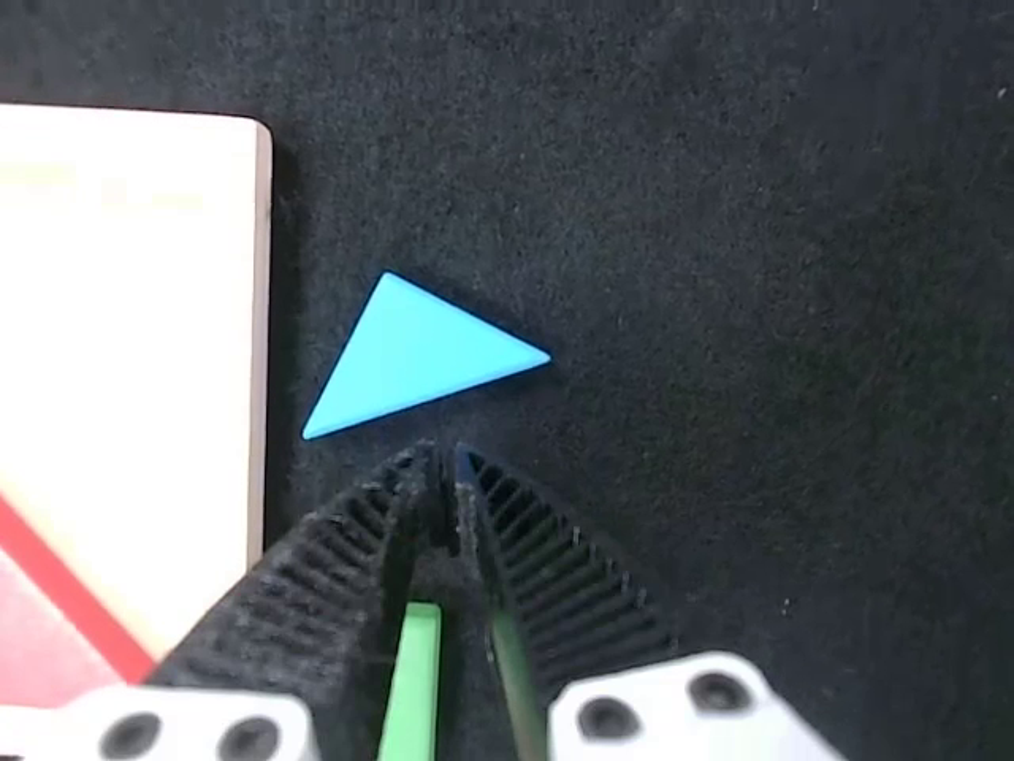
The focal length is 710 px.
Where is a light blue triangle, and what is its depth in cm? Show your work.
Pixel: (415, 370)
Endpoints: (386, 272), (428, 402)
Span in pixels = √((428 − 386)² + (402 − 272)²) = 137 px
Real span ≈ 2.5 cm
Distance from the camera = focal length × real span ÷ span in pixels = 710 × 2.5 ÷ 137 = 13.0 cm
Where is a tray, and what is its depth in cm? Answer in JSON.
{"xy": [144, 317], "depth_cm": 13.7}
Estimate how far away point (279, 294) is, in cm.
13.7
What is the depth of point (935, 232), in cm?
13.7
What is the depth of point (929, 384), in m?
0.14
